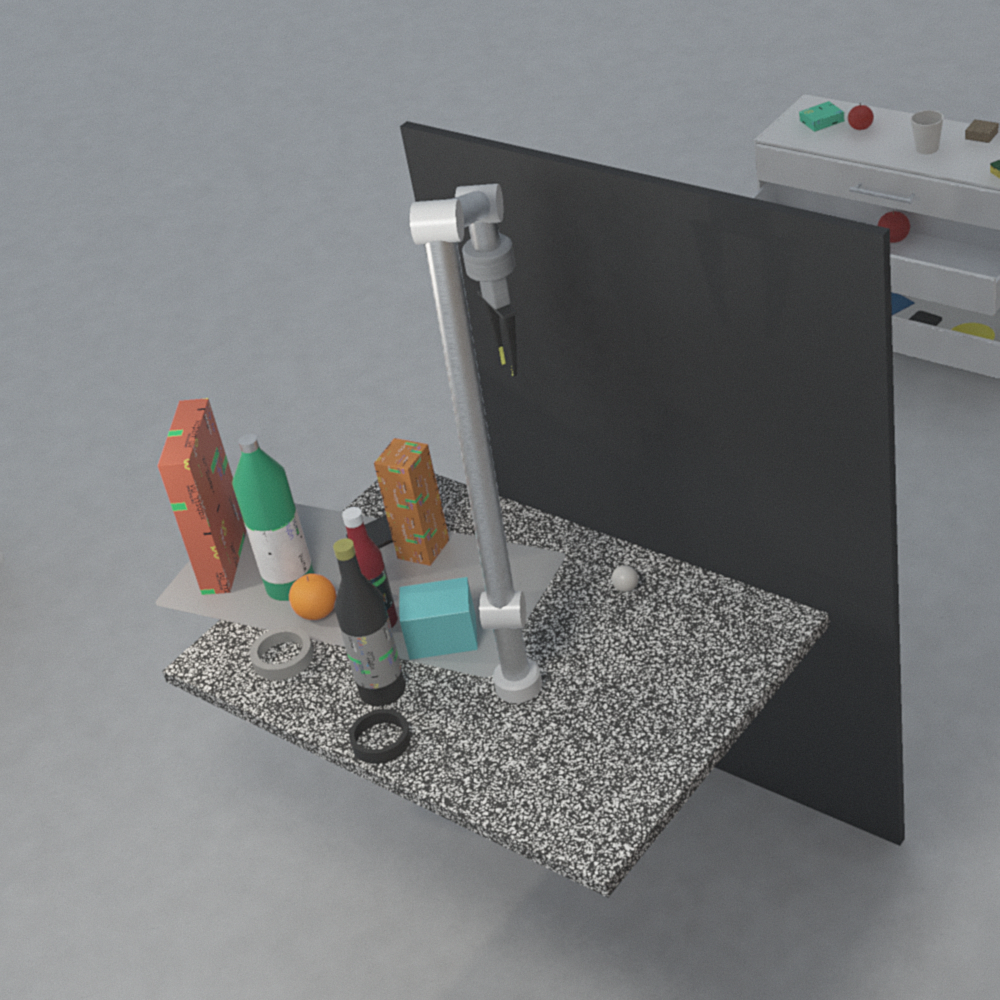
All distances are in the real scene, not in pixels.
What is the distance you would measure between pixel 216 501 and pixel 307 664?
341mm

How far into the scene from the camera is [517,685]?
110.83 inches

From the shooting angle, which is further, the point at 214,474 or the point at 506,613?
the point at 214,474

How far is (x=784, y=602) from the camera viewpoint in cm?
291.8

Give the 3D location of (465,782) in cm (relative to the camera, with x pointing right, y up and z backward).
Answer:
(-5.1, -41.8, -272.3)

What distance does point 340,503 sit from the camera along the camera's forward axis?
4527 millimetres

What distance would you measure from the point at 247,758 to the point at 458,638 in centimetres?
112.4

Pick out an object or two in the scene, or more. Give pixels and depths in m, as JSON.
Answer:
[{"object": "bottle", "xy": [366, 632], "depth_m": 2.779}]

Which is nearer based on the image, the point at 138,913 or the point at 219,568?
the point at 219,568

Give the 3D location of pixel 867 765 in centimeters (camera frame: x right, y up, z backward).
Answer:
(67.2, -48.5, -336.4)

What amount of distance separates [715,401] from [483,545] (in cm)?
57.6

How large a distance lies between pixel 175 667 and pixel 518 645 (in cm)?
61.2

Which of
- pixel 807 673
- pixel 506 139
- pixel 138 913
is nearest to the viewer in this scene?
pixel 807 673

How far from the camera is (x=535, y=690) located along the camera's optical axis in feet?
9.29

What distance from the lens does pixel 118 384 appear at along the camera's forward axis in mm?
5102

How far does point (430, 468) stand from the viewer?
120.42 inches

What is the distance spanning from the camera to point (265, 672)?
2954mm

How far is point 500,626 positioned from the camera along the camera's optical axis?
274.5cm
